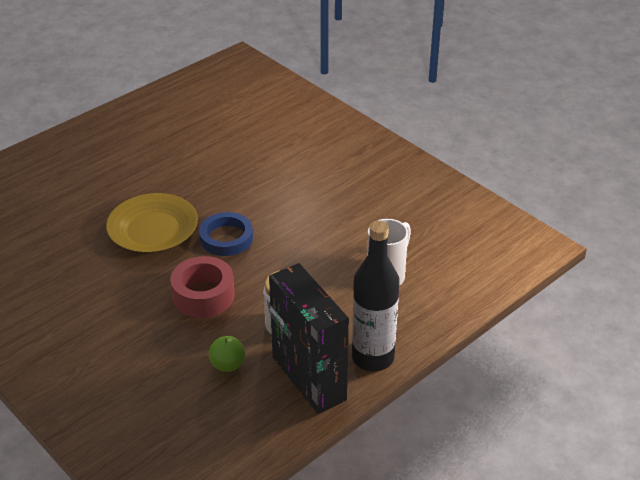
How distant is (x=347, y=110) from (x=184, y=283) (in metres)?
0.68

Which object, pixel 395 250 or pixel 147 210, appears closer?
pixel 395 250

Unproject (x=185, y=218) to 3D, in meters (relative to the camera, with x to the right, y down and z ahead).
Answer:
(-0.272, -0.044, 2.138)

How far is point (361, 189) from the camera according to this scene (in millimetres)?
2226

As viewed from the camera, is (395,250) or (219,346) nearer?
(219,346)

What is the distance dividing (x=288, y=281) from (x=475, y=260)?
48.9cm

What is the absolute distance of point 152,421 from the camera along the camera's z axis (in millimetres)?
1761

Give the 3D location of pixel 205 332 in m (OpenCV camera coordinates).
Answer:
(-0.208, 0.168, 1.915)

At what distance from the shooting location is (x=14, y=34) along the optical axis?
12.850 ft

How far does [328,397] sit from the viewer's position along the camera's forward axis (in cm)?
175.9

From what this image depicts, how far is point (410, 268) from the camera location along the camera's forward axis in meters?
2.04

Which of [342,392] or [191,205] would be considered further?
[191,205]

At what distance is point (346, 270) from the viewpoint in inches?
80.24

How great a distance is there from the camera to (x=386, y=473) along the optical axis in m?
2.44

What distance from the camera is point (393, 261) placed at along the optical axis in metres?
1.95

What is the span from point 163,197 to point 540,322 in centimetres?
114.2

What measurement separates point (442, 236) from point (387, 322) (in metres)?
0.40

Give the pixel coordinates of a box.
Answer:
[309,337]
